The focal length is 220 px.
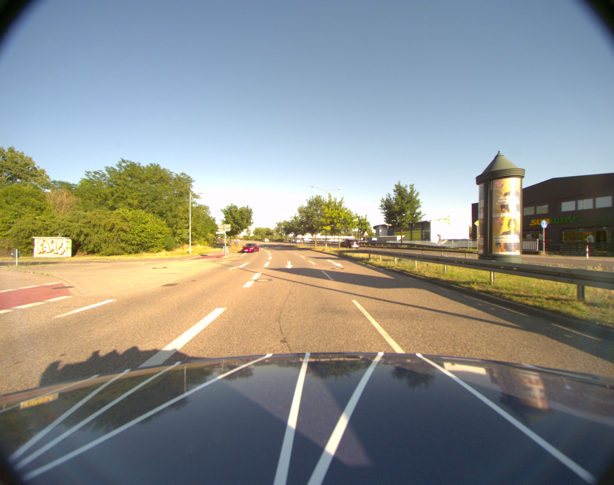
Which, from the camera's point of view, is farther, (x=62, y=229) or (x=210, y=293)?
(x=62, y=229)

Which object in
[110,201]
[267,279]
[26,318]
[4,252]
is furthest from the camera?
[110,201]

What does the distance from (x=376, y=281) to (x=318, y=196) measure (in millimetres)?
33208

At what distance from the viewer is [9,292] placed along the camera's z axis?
766cm

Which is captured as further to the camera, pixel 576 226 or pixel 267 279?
pixel 576 226

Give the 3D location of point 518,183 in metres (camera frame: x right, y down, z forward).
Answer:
(9.29, -2.71, 9.51)

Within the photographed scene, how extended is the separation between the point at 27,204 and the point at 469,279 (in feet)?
143

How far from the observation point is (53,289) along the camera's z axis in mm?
8218

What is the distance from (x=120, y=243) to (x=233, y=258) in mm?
15155

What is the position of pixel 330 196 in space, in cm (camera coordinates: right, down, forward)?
(307, -673, 3020)

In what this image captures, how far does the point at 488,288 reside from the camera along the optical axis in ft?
21.0

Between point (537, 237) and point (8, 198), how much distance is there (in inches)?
2640

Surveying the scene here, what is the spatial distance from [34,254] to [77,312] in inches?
1154

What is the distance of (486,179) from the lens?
9.95 metres

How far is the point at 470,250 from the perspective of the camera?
21.5m

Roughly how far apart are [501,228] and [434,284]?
17.1 feet

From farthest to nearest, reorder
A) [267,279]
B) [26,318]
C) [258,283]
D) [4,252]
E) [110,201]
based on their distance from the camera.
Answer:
[110,201]
[4,252]
[267,279]
[258,283]
[26,318]

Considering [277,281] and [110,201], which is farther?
[110,201]

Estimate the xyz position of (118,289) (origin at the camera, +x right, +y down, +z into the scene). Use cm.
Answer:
(-707, 168, 802)

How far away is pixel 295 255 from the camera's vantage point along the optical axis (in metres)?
24.6

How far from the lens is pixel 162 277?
10.8 m

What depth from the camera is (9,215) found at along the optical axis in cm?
2398

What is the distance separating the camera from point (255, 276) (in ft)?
35.6
